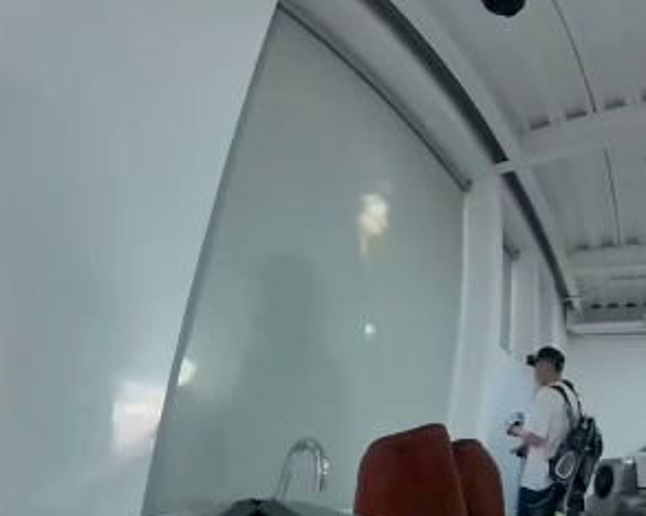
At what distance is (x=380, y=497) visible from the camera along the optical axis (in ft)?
0.45

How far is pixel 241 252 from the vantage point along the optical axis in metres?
0.90

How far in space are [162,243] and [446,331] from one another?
5.195 feet

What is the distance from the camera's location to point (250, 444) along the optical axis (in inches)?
30.58

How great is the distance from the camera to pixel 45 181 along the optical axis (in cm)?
45.6

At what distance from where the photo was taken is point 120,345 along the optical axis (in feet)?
1.58

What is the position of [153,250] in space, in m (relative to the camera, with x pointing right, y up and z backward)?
(-0.310, 0.025, -0.571)

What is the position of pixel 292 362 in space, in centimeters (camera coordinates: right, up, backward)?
(-8.6, -30.6, -94.4)

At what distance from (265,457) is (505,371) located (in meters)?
2.35

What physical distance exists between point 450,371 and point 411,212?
87.1 cm

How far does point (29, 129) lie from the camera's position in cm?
45.3

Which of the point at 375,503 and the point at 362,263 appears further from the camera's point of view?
the point at 362,263

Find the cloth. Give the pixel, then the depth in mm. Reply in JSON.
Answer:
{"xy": [426, 481], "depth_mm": 136}

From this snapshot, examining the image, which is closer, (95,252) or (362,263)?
(95,252)

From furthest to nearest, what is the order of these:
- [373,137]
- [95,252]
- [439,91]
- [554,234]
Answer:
[554,234], [439,91], [373,137], [95,252]

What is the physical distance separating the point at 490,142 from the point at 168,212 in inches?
90.82

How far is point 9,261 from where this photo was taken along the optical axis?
0.39 meters

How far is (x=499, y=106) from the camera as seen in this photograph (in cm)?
200.4

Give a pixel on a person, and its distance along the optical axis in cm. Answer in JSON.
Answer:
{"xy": [556, 433], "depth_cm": 187.5}
